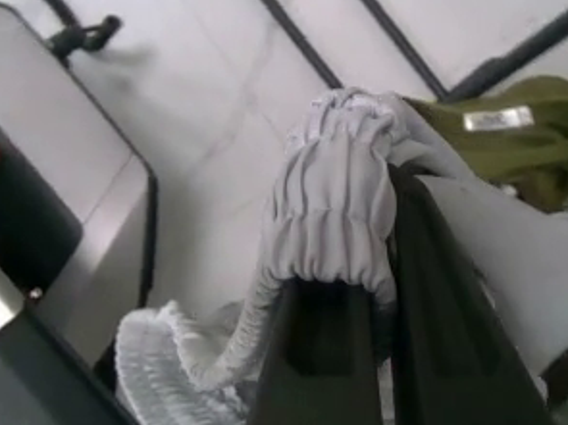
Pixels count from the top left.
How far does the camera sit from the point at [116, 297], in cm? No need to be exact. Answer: 67 centimeters
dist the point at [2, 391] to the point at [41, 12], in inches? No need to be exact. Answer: 27 inches
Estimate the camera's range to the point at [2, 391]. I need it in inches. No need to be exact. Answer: 15 inches
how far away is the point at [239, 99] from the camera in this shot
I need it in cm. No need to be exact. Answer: 96 centimeters
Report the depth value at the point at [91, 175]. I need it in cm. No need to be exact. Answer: 66 centimeters
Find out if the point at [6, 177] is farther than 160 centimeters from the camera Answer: No
